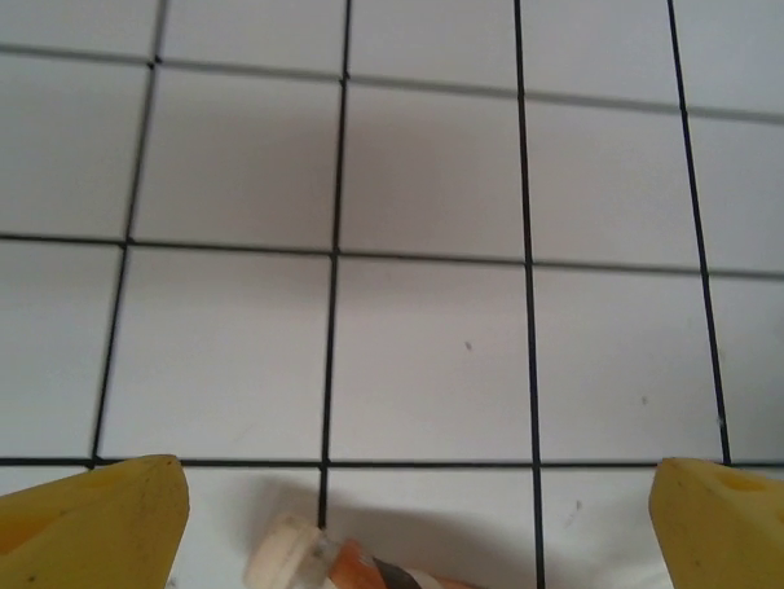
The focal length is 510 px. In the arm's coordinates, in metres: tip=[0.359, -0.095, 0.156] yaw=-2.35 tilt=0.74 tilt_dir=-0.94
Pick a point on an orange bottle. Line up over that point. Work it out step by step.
Orange bottle: pixel (356, 575)
Going straight down, the gripper lands at: (368, 452)
Error right in the picture ≈ -0.005 m
Error up in the picture ≈ -0.043 m
Picture right, in the arm's axes = (cos(yaw), sin(yaw)) = (cos(-2.35), sin(-2.35)) = (-0.703, -0.711)
Picture up, in the arm's axes = (-sin(yaw), cos(yaw)) = (0.711, -0.703)
Move = error right * picture right + error up * picture up = -0.005 * (-0.703, -0.711) + (-0.043) * (0.711, -0.703) = (-0.027, 0.034) m
Target = tip + move = (0.359, -0.095) + (-0.027, 0.034) = (0.332, -0.061) m
Distance to move = sqrt((-0.027)^2 + 0.034^2) = 0.043 m
Lined up already (within 0.02 m)? 0.043 >= 0.02, so no
